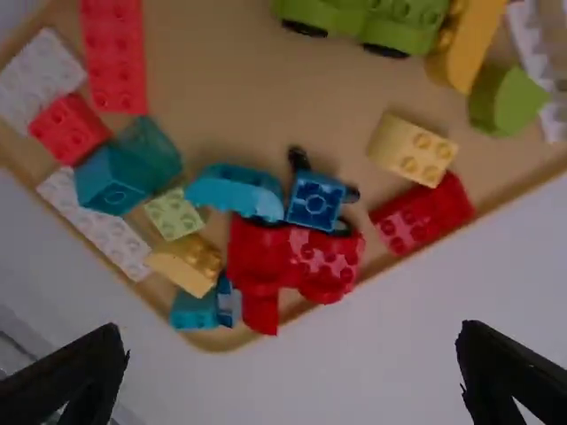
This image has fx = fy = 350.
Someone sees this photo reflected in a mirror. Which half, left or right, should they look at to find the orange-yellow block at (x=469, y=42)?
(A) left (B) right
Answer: (A) left
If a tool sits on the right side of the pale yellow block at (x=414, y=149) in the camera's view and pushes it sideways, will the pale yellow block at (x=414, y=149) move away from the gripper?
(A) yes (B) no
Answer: (B) no
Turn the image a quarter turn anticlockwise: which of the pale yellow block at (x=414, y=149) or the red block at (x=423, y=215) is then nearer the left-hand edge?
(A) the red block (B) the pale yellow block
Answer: (B) the pale yellow block
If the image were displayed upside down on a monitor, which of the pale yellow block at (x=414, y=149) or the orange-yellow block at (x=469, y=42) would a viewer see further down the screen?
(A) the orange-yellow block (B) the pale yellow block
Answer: (A) the orange-yellow block
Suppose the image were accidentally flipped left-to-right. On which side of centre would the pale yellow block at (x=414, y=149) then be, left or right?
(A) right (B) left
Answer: (B) left
